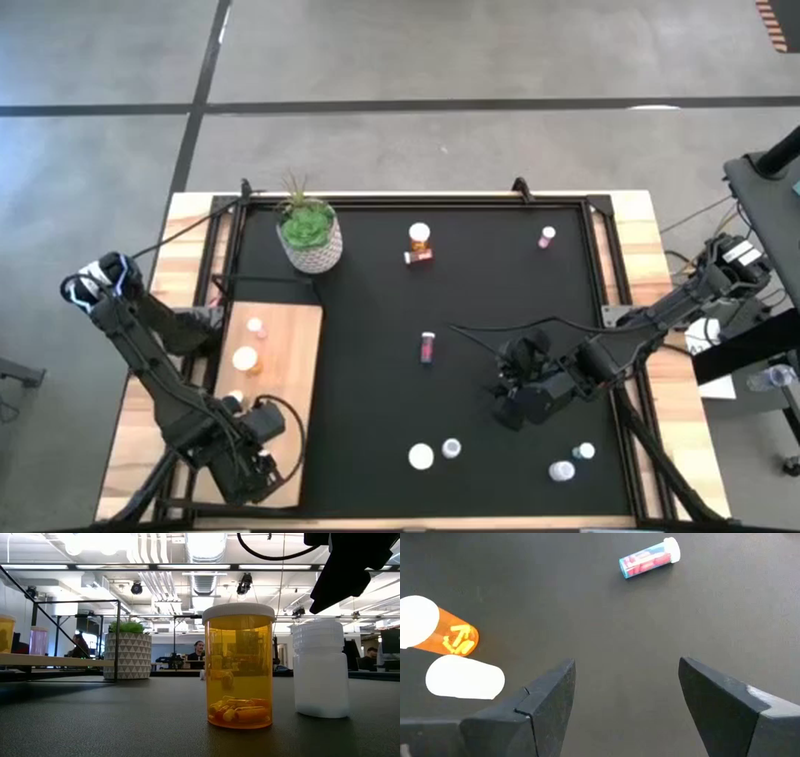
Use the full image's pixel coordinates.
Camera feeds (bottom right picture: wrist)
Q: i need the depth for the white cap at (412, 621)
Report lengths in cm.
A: About 19 cm.
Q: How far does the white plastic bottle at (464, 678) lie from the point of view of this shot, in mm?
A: Looks like 180 mm.
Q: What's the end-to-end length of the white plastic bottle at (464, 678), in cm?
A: Maybe 7 cm.
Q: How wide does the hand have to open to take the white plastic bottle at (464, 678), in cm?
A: Around 3 cm across.
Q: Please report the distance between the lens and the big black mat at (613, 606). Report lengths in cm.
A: The camera is 25 cm from the big black mat at (613, 606).
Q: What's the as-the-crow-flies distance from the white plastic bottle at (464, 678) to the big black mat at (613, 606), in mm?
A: Somewhere around 153 mm.
